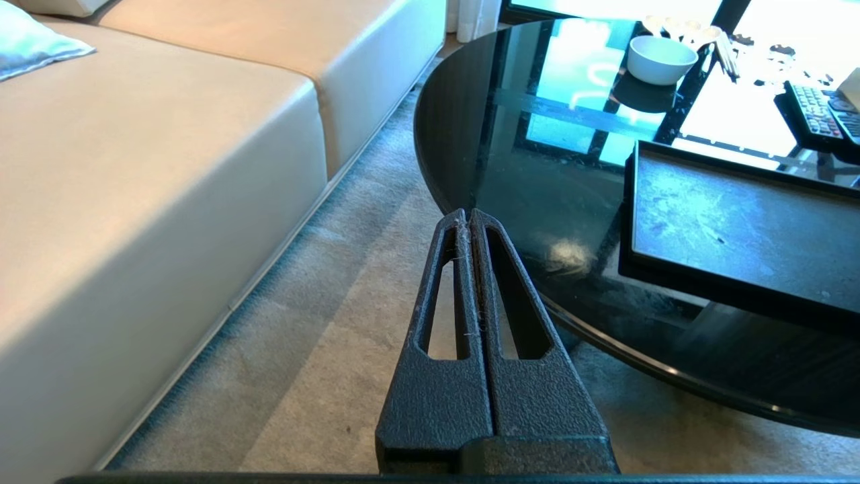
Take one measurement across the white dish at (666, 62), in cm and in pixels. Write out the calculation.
Physical span ≈ 11.0 cm
Endpoints: (628, 54), (690, 67)
Span in the image = √((690 - 628)² + (67 - 54)²) = 63 px
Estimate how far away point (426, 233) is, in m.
1.128
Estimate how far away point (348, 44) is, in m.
0.945
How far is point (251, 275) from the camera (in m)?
0.831
